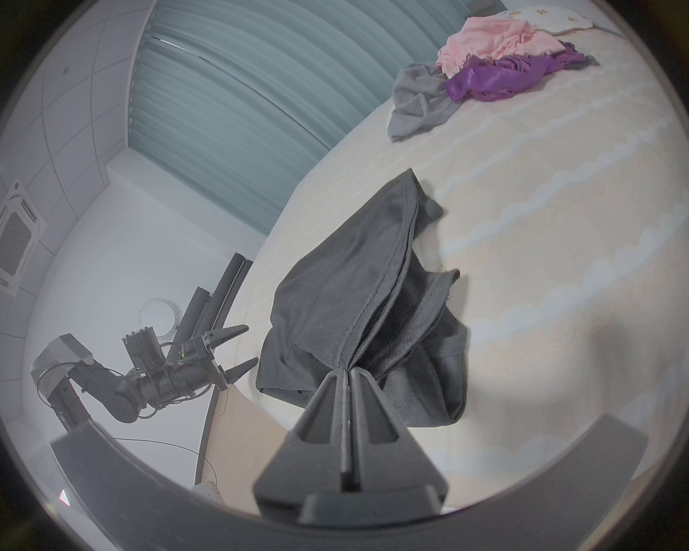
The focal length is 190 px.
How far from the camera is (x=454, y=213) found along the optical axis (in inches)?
6.10

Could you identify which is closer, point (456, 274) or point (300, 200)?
point (456, 274)

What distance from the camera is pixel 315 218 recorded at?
1.576ft

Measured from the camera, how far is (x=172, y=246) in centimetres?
185.5

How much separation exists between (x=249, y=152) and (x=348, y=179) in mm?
1756

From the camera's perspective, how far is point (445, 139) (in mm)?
216

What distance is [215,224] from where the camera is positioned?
212.1cm

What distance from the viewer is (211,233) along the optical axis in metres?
2.074

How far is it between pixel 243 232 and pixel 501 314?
9.214 feet

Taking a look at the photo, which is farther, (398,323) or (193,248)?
(193,248)

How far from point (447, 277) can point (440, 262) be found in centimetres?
3.2

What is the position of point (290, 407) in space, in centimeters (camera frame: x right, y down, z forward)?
(-6.4, 15.7, 19.0)

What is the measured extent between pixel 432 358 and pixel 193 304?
2.507 metres

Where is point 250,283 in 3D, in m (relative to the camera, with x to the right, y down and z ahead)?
(-0.417, 0.034, 0.776)

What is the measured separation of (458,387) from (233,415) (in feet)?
7.565

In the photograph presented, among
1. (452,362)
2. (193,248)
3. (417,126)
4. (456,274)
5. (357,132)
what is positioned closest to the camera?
(452,362)

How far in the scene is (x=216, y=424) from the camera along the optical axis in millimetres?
1638

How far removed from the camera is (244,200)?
82.76 inches

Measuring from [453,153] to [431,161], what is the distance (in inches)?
1.37

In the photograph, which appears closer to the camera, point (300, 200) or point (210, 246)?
point (300, 200)

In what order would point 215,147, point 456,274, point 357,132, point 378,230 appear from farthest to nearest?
1. point 215,147
2. point 357,132
3. point 378,230
4. point 456,274

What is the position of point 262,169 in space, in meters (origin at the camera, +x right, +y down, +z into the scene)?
(-0.864, -1.125, 1.708)

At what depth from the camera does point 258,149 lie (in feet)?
4.960
